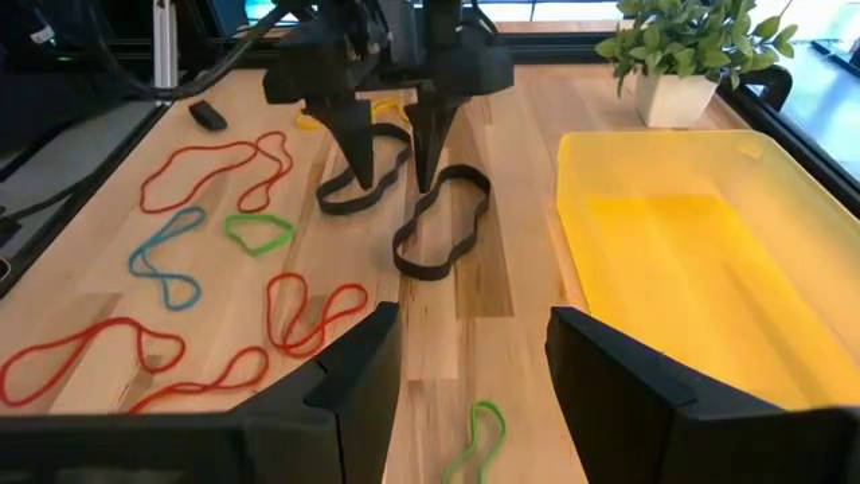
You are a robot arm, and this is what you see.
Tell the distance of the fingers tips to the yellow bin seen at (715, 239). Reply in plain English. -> Looks like 0.352m.
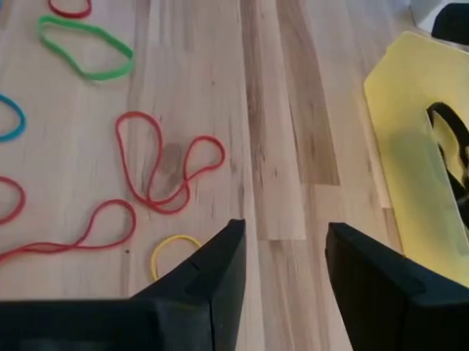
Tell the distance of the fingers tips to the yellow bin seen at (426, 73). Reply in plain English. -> Looks like 0.348m.
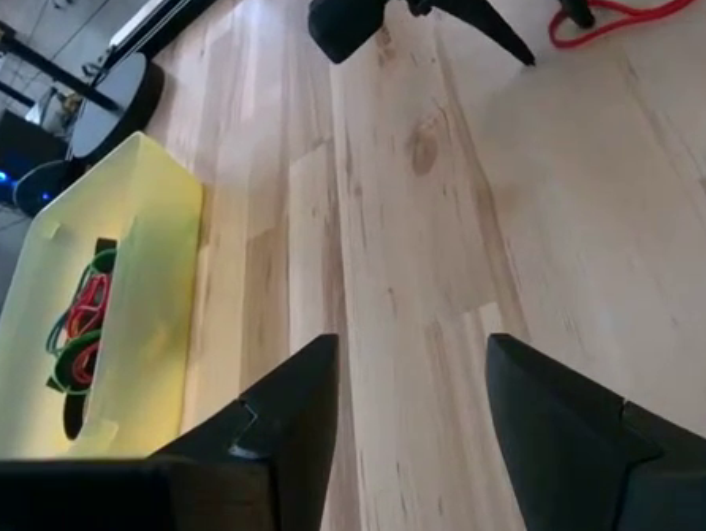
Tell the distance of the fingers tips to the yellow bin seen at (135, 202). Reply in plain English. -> Looks like 0.336m.
